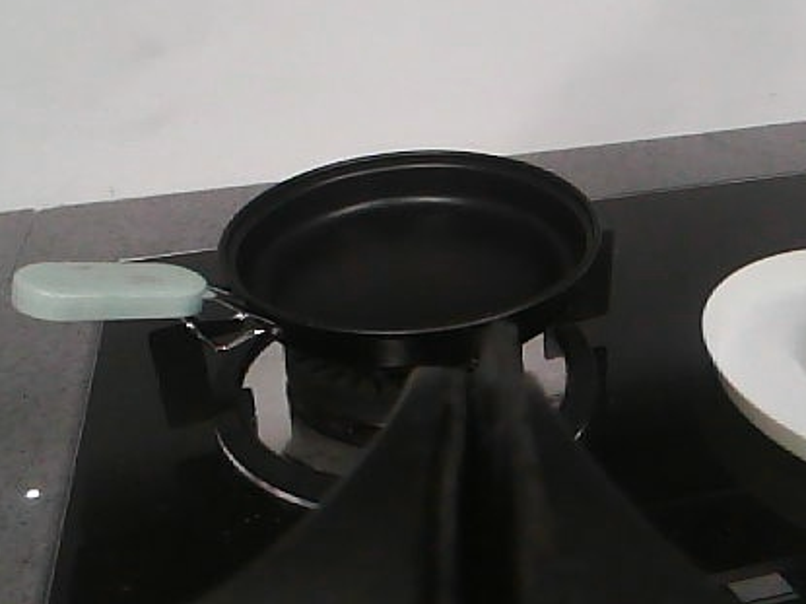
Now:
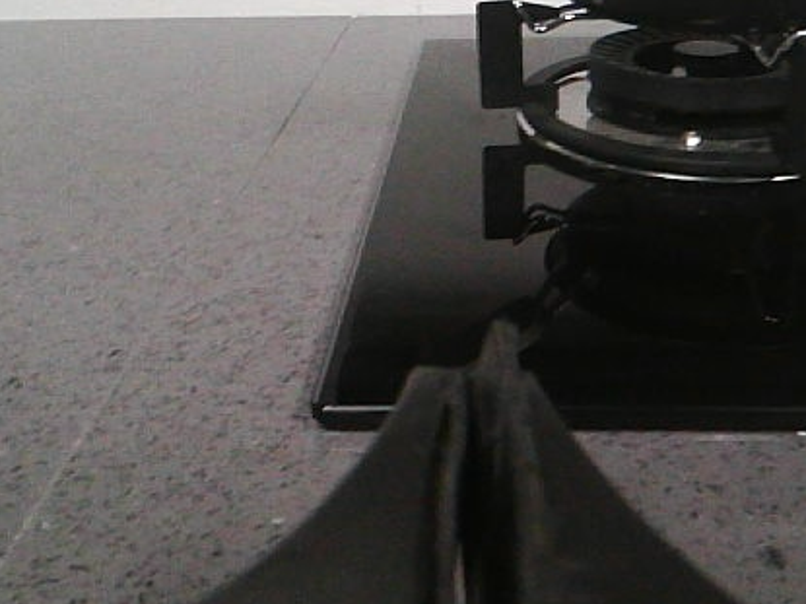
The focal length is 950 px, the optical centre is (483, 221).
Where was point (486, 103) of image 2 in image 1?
[174, 425]
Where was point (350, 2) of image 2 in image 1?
[31, 196]
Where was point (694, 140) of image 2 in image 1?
hidden
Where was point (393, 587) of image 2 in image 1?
on the gripper
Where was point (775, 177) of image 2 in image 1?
hidden
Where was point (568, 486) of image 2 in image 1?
on the gripper
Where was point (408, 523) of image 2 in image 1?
on the gripper
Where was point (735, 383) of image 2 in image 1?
out of view
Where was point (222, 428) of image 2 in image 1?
out of view
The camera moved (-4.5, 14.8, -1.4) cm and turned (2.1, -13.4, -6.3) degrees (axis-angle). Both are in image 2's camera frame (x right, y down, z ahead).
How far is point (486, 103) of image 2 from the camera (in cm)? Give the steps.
In image 1: (174, 425)
Lens distortion: small
With the camera's turn undone = (174, 425) rotated by (-2.1, 13.4, 6.3) degrees = (383, 429)
Parallax in y = 429 - 103 = 326 px
Pixels from centre = 429 - 221 = 208 px
Depth = (focal length * move down - pixels from centre * move ahead) / parallax = (950 * 14.8 - 208 * (-1.4)) / 326 = (14060 - (-291.2)) / 326 = 14351.2 / 326 = 44.0 cm
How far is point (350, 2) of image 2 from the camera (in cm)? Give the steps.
In image 1: (31, 196)
Lens distortion: small
With the camera's turn undone = (31, 196) rotated by (-2.1, 13.4, 6.3) degrees = (283, 197)
Parallax in y = 197 - 2 = 195 px
Pixels from centre = 197 - 221 = -24 px
Depth = (focal length * move down - pixels from centre * move ahead) / parallax = (950 * 14.8 - (-24) * (-1.4)) / 195 = (14060 - 33.6) / 195 = 14026.4 / 195 = 71.9 cm
